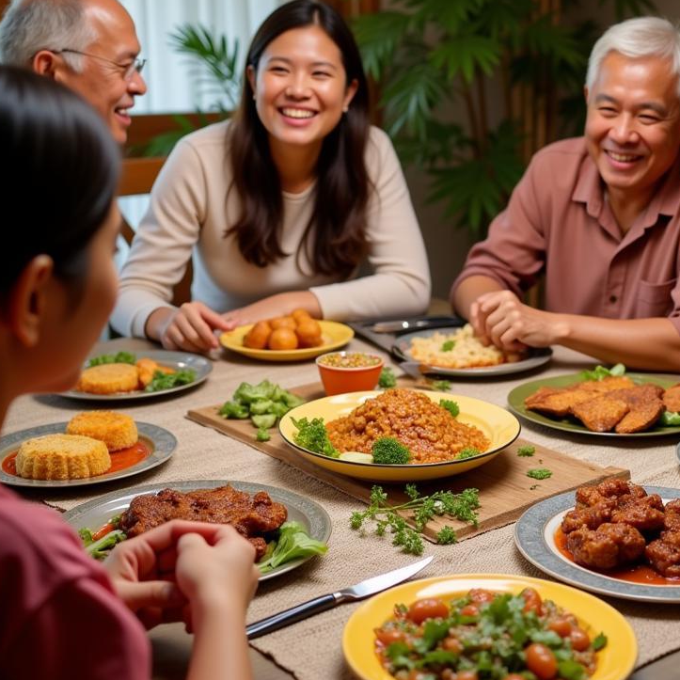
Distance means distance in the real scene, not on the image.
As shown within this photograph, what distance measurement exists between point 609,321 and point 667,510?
92cm

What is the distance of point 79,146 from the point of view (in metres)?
0.79

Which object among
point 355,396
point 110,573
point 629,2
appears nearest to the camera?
point 110,573

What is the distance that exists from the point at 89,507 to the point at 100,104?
48.6 inches

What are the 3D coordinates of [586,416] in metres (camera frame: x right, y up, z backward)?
(0.41, -0.13, -1.81)

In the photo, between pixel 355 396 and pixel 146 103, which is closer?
pixel 355 396

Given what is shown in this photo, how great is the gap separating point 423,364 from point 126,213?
218cm

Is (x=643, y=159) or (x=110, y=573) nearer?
(x=110, y=573)

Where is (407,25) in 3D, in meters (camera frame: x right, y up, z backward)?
(0.24, 1.11, -3.78)

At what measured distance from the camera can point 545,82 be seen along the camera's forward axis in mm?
4160

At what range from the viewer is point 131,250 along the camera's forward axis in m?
2.81

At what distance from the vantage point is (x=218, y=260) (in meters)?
2.92

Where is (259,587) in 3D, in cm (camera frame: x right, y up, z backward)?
(-9, -29, -130)

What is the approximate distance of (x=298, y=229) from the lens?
9.61 ft

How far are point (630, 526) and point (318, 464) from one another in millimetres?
480

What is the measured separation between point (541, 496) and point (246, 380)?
818 millimetres

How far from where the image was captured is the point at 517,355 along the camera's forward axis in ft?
7.41

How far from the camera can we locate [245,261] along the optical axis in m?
2.90

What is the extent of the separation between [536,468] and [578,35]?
303 centimetres

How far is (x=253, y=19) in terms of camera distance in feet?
13.8

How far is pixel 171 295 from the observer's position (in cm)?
279

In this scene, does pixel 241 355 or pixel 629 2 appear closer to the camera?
pixel 241 355

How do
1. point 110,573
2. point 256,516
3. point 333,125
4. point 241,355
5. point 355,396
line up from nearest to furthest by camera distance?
point 110,573, point 256,516, point 355,396, point 241,355, point 333,125
